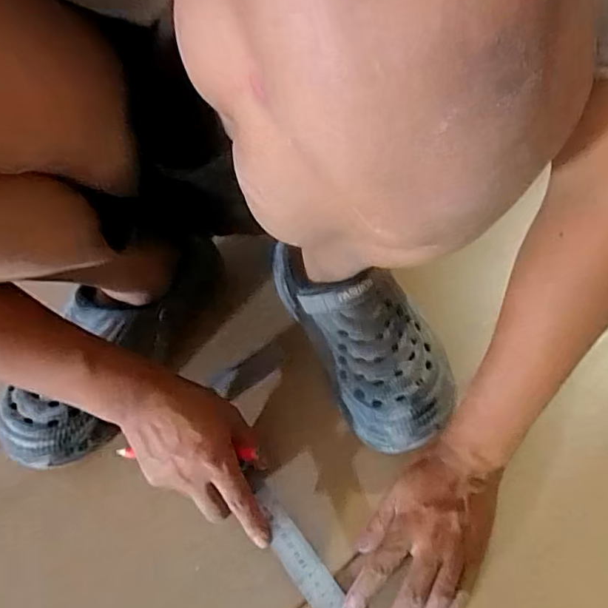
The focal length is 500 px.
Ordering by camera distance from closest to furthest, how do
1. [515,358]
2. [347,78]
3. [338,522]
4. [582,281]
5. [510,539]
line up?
1. [347,78]
2. [582,281]
3. [515,358]
4. [510,539]
5. [338,522]

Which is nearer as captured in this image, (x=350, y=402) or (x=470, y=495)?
(x=470, y=495)

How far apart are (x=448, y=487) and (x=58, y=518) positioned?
392 mm

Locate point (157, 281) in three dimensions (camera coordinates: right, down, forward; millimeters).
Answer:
(-141, -18, 541)

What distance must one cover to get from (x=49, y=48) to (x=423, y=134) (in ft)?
0.68

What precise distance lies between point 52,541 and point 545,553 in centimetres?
47.0

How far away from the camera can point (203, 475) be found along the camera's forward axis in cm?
42.6

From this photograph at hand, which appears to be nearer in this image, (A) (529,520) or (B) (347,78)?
(B) (347,78)

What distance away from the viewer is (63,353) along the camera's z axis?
41.4 cm

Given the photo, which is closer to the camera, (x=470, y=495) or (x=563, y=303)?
(x=563, y=303)

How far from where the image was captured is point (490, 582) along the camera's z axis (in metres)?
0.40

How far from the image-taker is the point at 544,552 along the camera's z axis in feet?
1.32

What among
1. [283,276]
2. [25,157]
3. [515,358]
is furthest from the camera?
[283,276]

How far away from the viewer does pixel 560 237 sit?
318 mm

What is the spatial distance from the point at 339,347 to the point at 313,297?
0.06m

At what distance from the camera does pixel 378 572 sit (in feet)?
1.25

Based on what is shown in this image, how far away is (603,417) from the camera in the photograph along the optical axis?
0.47 metres

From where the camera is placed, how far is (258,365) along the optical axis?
1.806 ft

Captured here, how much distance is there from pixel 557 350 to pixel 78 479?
0.49 m

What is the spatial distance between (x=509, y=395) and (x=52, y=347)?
0.35 metres

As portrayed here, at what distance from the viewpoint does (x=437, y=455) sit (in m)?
0.41

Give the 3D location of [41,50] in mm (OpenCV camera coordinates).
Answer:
(-115, -112, 262)

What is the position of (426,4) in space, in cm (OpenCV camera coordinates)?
(3.0, -6.8, 12.1)
